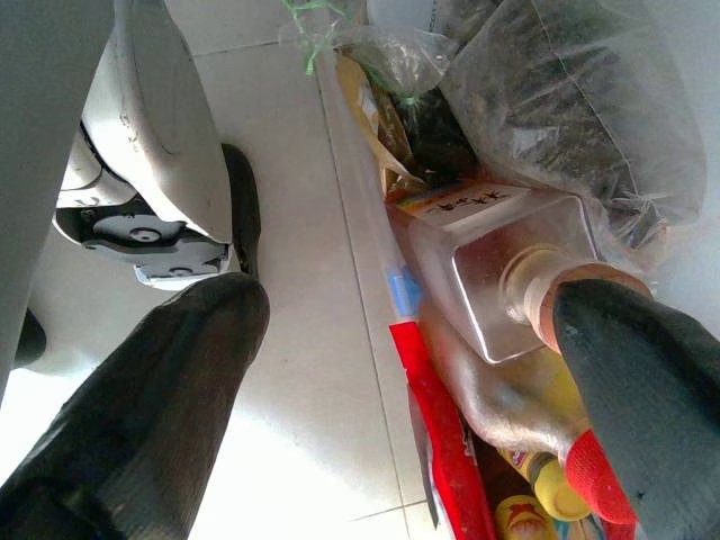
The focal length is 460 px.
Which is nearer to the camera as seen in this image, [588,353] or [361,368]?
[588,353]

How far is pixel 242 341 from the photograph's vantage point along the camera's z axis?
8.7cm

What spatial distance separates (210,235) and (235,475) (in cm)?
47.0

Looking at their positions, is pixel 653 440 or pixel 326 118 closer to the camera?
pixel 653 440

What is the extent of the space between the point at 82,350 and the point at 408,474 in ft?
1.497

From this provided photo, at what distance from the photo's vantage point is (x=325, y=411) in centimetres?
60.0

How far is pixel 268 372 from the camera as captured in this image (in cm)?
58.0

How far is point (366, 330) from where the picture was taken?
0.586 meters

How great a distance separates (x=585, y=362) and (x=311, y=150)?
0.476 metres

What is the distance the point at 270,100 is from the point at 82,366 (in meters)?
0.397

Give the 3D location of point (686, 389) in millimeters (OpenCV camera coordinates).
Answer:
(46, 18, 63)

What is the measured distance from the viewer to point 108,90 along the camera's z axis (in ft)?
0.441

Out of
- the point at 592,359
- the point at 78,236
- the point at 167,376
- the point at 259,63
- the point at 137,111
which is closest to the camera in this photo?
the point at 167,376

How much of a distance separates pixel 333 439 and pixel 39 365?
378mm

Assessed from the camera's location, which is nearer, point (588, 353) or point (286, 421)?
point (588, 353)

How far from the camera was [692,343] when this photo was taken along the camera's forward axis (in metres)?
0.067

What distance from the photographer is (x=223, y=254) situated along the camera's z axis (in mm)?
304

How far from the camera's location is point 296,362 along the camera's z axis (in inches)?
22.91

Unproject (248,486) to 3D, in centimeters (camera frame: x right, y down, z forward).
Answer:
(-15.0, 29.9, 60.7)

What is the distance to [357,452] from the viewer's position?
61.8cm

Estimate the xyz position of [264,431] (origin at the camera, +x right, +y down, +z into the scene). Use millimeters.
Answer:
(-125, 219, 594)

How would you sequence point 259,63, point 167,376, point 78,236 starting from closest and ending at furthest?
point 167,376
point 78,236
point 259,63

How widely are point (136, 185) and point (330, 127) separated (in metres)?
0.384
